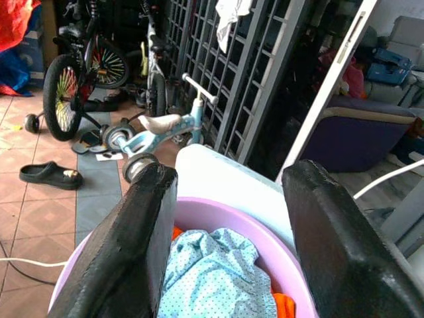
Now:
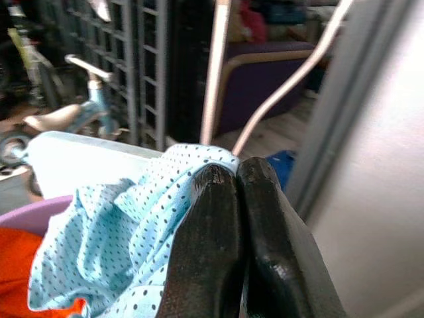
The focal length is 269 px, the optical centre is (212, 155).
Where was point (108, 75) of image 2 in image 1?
[214, 98]
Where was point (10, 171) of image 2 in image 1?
[110, 155]
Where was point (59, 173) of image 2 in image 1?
[195, 179]
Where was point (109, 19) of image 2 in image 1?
[226, 52]
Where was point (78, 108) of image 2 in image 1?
[179, 119]
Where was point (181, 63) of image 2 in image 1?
[281, 104]
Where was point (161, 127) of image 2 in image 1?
[246, 154]
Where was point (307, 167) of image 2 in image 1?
[393, 236]
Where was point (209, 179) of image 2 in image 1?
on the gripper
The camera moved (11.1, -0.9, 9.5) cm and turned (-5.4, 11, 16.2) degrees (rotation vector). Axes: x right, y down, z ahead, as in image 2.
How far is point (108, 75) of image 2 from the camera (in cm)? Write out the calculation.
In image 1: (214, 98)
Lens distortion: small
With the camera's turn undone = (214, 98) rotated by (5.4, -11, -16.2) degrees = (141, 79)
Disparity in x = 141 - 108 = 33 px
Pixels from centre = 141 - 212 = -71 px
Depth = (focal length * move right - pixels from centre * move ahead) / disparity = (269 * 11.1 - (-71) * 9.5) / 33 = (2985.9 - (-674.5)) / 33 = 3660.4 / 33 = 110.9 cm
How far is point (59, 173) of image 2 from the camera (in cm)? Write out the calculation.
In image 1: (195, 179)
Lens distortion: small
With the camera's turn undone = (195, 179) rotated by (5.4, -11, -16.2) degrees = (147, 165)
Disparity in x = 147 - 59 = 88 px
Pixels from centre = 147 - 212 = -65 px
Depth = (focal length * move right - pixels from centre * move ahead) / disparity = (269 * 11.1 - (-65) * 9.5) / 88 = (2985.9 - (-617.5)) / 88 = 3603.4 / 88 = 40.9 cm
